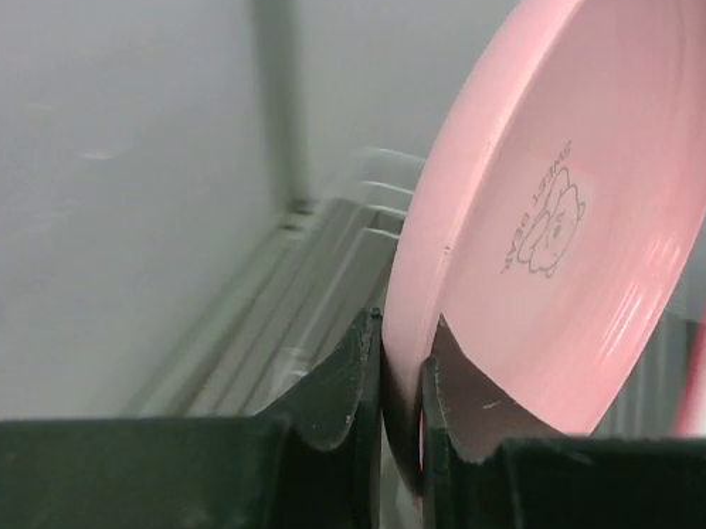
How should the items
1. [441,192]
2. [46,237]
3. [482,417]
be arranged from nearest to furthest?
[482,417], [441,192], [46,237]

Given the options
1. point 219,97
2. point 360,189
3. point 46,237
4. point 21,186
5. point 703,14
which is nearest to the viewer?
point 703,14

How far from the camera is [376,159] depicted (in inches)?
23.22

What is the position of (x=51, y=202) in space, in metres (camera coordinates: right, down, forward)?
(-0.211, -0.044, 0.404)

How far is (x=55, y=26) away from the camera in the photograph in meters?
0.356

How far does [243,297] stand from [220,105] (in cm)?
19.8

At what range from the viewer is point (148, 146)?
1.546ft

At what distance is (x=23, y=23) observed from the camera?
0.338 m

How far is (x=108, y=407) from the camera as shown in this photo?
1.794ft

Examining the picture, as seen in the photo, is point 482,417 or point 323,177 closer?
point 482,417

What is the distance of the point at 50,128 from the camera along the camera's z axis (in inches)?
15.00

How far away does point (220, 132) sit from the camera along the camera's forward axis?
0.555 metres

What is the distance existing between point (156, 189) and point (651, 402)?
18.89 inches

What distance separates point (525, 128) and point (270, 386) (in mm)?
411

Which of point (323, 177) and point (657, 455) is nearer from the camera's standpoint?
point (657, 455)

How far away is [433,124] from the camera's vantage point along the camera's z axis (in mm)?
536

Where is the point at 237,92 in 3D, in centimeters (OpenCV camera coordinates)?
(-11.3, -17.0, 55.3)

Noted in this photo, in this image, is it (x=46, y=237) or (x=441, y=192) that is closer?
(x=441, y=192)

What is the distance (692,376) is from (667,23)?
27.8 centimetres

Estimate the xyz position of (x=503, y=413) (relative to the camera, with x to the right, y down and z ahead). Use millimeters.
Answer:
(22, 21, 79)

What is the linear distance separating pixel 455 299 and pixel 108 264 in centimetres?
40.3

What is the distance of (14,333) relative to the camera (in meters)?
0.417

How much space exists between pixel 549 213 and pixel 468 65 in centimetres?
34.2
